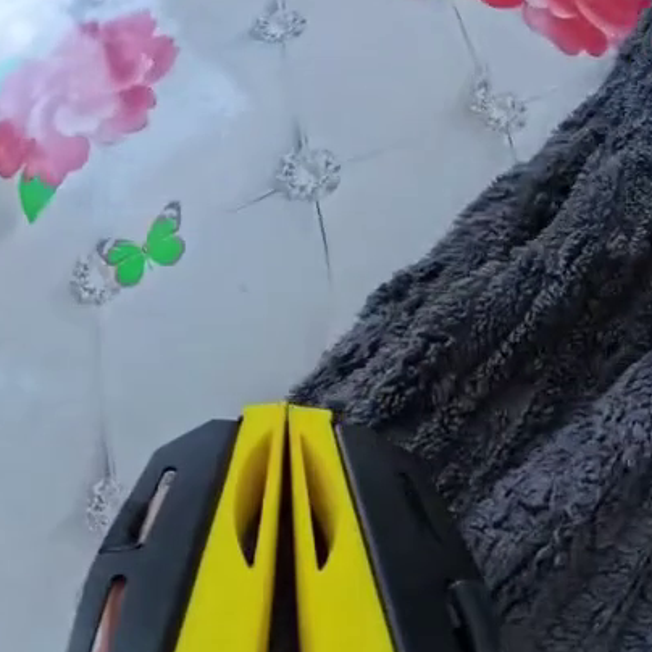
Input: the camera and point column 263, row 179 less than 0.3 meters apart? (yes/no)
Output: Yes.
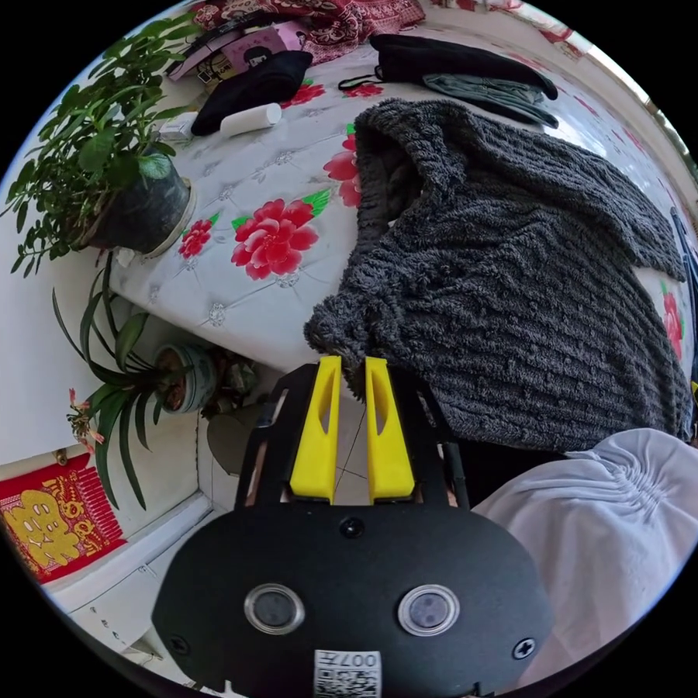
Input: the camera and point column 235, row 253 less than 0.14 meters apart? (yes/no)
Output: No.
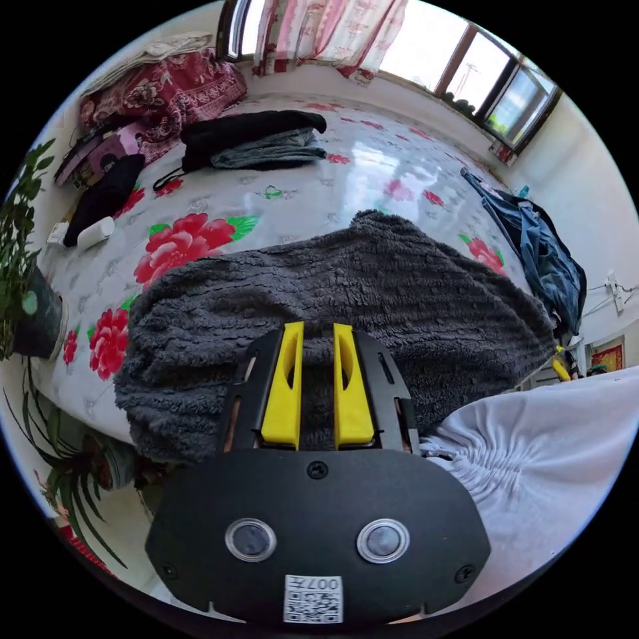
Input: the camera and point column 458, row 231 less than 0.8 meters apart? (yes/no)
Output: Yes.
